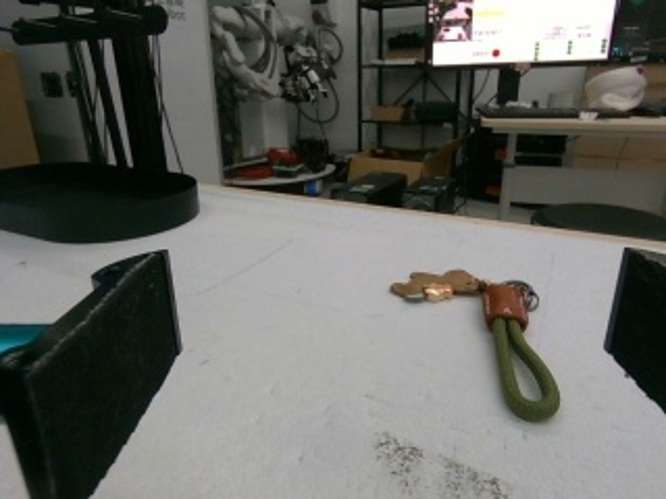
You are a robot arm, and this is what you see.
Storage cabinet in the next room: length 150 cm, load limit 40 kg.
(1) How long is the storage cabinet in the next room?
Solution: The storage cabinet in the next room is 150 cm long.
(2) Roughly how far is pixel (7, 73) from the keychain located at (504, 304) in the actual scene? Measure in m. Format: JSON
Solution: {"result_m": 2.06}
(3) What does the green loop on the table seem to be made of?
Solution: It looks like it's made of woven cord or rope.
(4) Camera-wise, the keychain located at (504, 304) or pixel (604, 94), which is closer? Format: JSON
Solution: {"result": "keychain located at (504, 304)"}
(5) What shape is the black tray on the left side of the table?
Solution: Long with rounded ends
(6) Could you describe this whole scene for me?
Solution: A pale tabletop holds a keychain with a green cord loop and a small brown charm, with a dark tray off to the left and black gripper fingers at the sides. Behind it is a cluttered workspace with shelving, cables, machinery, a cardboard box and a desk with a lit screen.
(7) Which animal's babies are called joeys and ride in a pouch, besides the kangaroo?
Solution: Wallabies also carry their joeys in a pouch.
